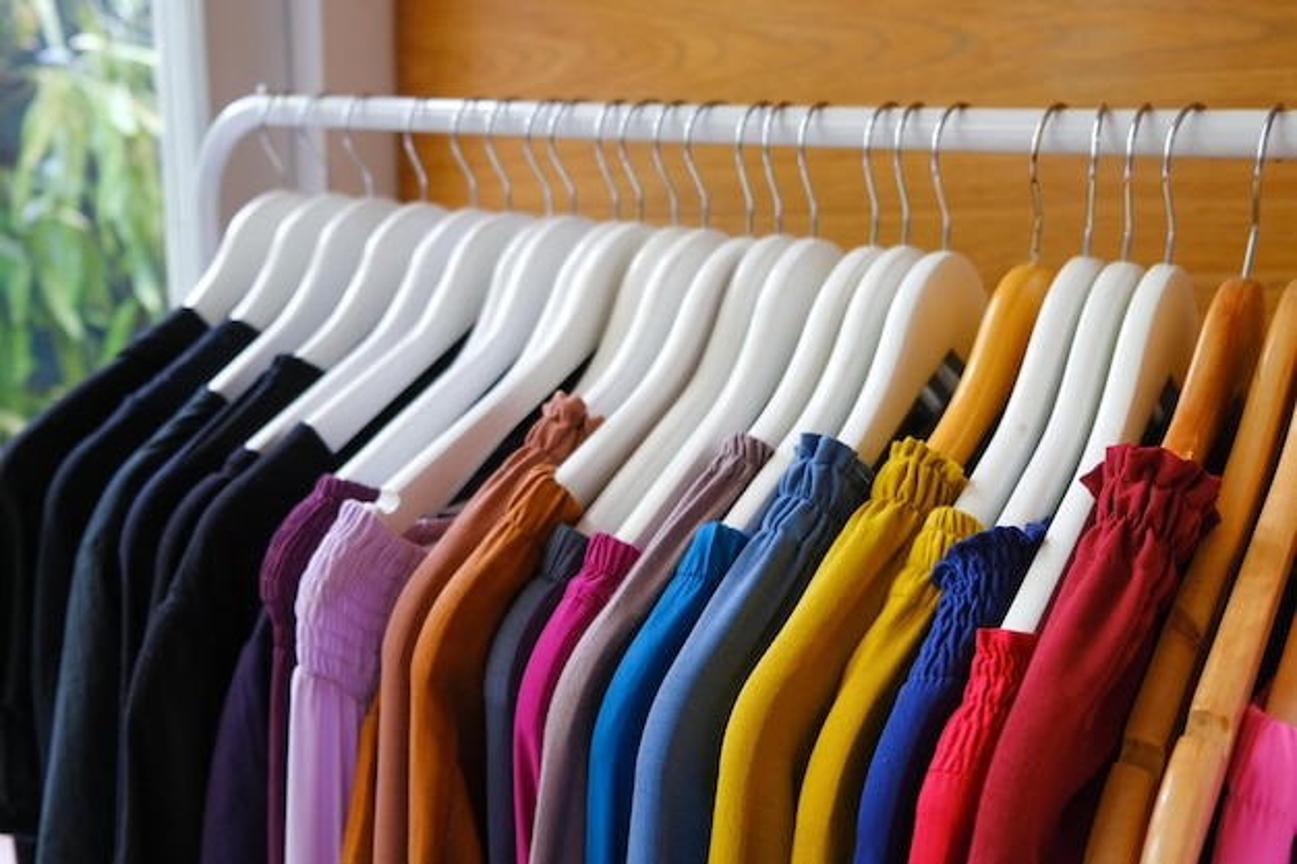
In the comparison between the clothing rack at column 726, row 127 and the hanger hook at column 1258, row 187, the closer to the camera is the hanger hook.
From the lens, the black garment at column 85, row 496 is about 131 centimeters away.
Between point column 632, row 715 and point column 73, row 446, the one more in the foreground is point column 632, row 715.
